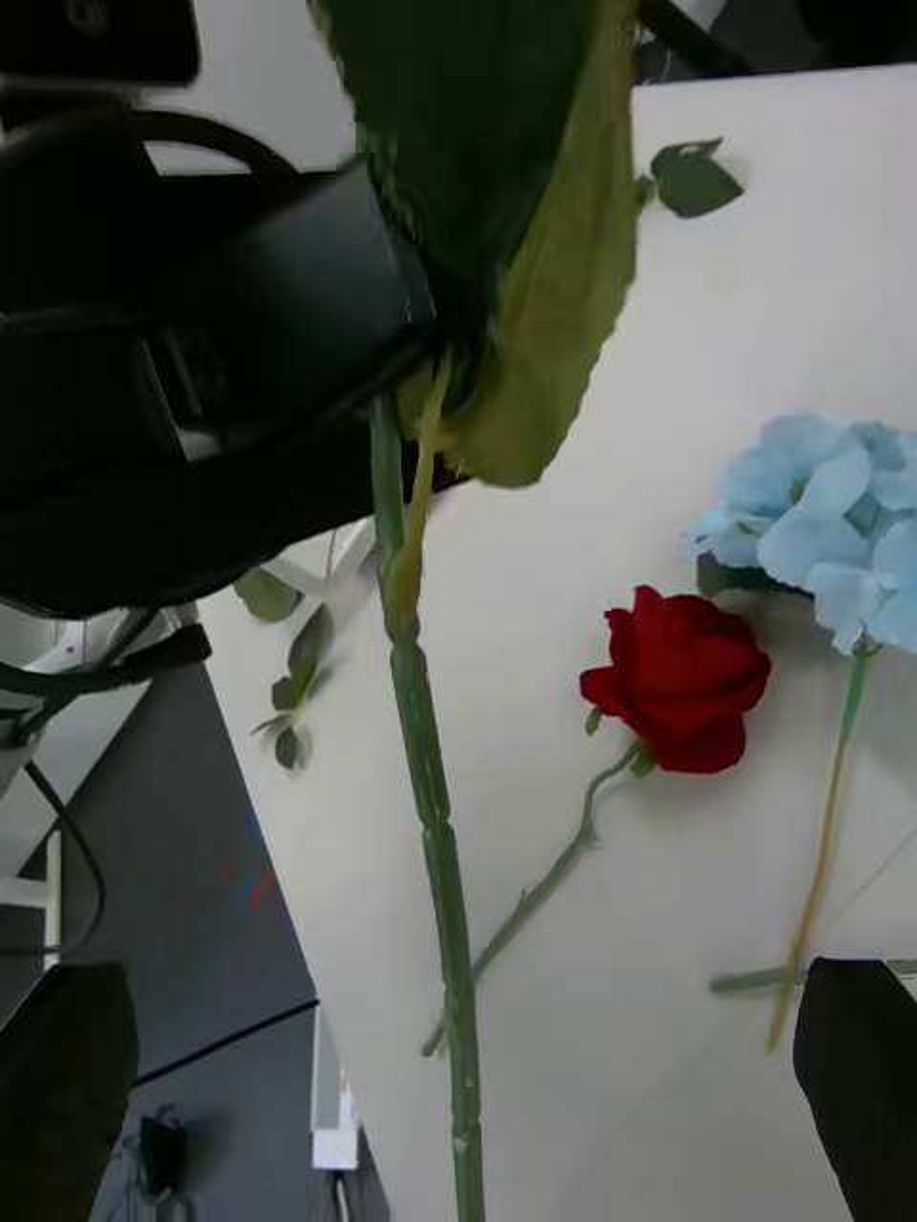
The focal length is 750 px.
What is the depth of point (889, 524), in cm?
27.9
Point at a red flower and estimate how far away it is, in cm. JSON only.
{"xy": [688, 680], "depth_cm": 35.9}
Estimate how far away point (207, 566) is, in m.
0.126
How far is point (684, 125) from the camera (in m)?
0.603
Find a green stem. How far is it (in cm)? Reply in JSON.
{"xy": [583, 837], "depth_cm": 42.5}
